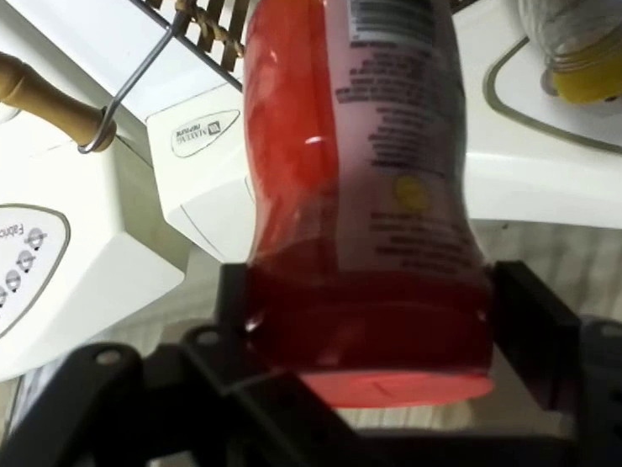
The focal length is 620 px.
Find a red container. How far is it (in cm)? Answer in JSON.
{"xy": [367, 281], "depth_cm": 13.7}
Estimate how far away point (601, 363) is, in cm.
10.8
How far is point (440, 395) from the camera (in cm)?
15.2
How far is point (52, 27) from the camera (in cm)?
42.3
